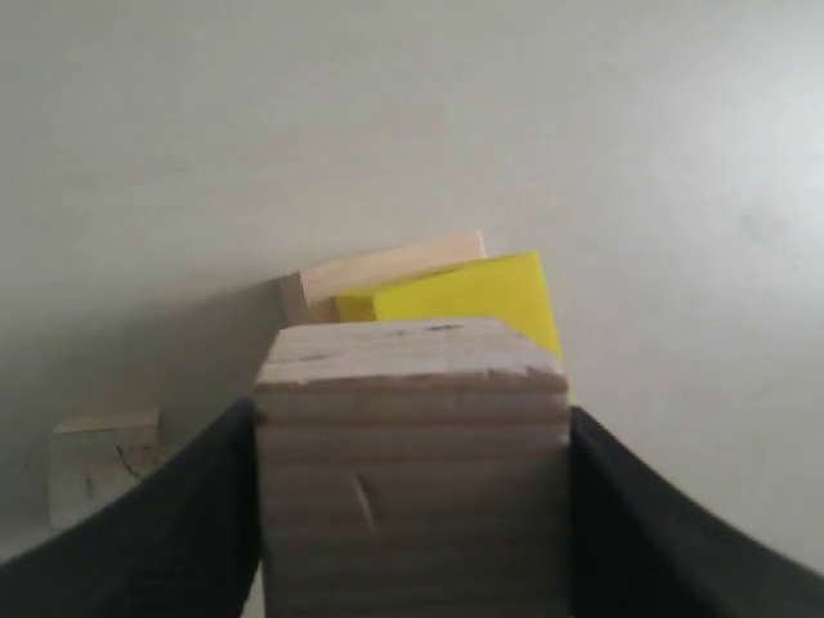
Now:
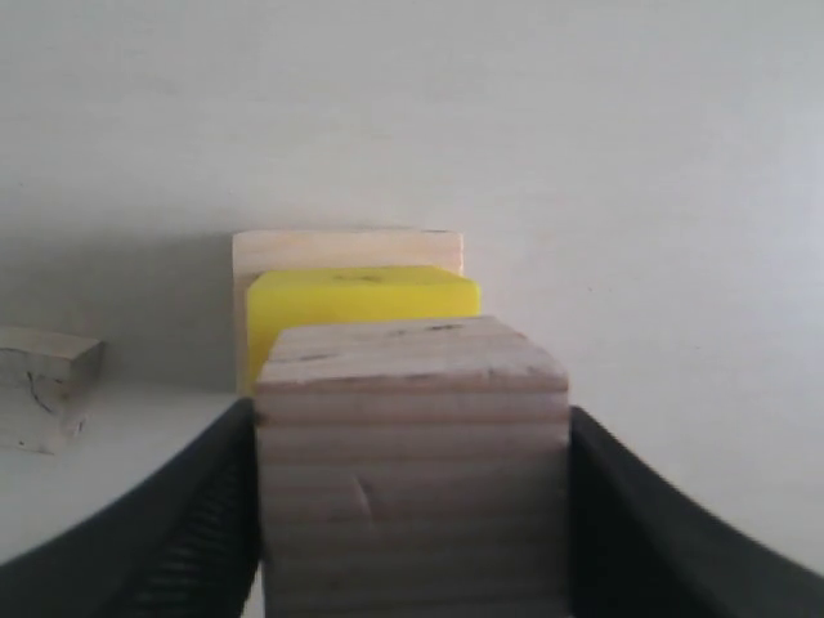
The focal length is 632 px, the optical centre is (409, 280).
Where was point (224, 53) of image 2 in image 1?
[216, 128]
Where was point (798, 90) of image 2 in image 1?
[672, 73]
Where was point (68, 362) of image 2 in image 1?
[154, 427]
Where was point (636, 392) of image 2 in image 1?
[615, 340]
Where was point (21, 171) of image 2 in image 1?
[51, 271]
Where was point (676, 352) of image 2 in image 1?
[636, 300]
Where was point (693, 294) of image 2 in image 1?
[637, 250]
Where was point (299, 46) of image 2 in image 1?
[279, 111]
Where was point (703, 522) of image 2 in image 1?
on the gripper
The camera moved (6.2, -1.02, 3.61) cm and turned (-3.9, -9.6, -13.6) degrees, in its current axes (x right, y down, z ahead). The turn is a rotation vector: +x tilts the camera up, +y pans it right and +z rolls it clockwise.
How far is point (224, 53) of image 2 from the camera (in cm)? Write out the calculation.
In image 1: (216, 128)
Lens distortion: small
Corrected for the turn = (216, 128) rotated by (3.9, 9.6, 13.6) degrees = (369, 59)
Parallax in x = 369 - 224 = 145 px
Pixels from centre = 369 - 409 = -40 px
Depth = (focal length * move right - pixels from centre * move ahead) / parallax = (632 * 6.2 - (-40) * 3.61) / 145 = (3918.4 - (-144.4)) / 145 = 4062.8 / 145 = 28.0 cm
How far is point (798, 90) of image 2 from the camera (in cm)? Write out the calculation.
In image 1: (672, 73)
Lens distortion: small
Corrected for the turn = (672, 73) rotated by (3.9, 9.6, 13.6) degrees = (868, 92)
Parallax in x = 868 - 798 = 70 px
Pixels from centre = 868 - 409 = 459 px
Depth = (focal length * move right - pixels from centre * move ahead) / parallax = (632 * 6.2 - 459 * 3.61) / 70 = (3918.4 - 1656.99) / 70 = 2261.41 / 70 = 32.3 cm
